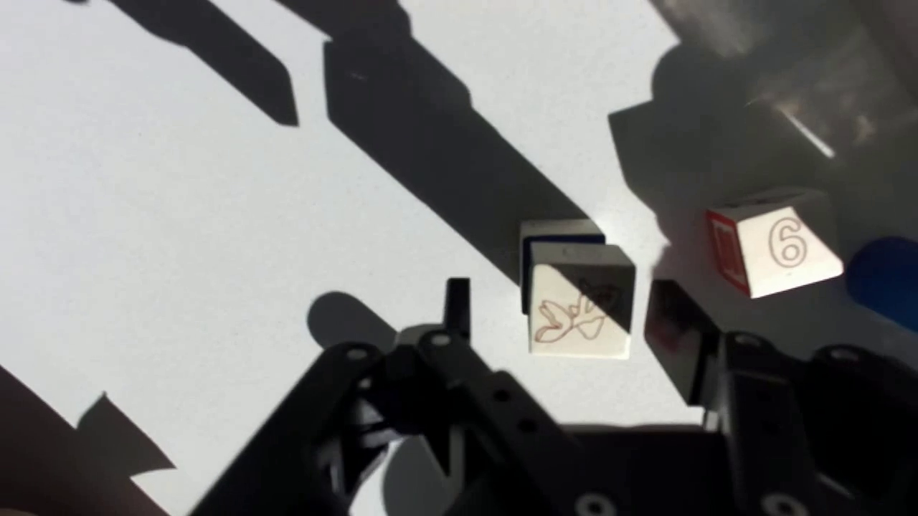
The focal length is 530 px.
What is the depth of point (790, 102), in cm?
19.4
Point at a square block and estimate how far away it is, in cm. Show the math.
Location: (581, 298)
Edge pixels: (530, 297), (632, 302)
Size in the image = √((632 - 530)² + (302 - 297)²) = 102 px
Actual size ≈ 3.0 cm
Distance from the camera = focal length · actual size / size in the image = 530 · 3.0 / 102 = 15.6 cm
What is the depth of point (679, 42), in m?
0.192
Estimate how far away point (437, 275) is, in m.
0.222
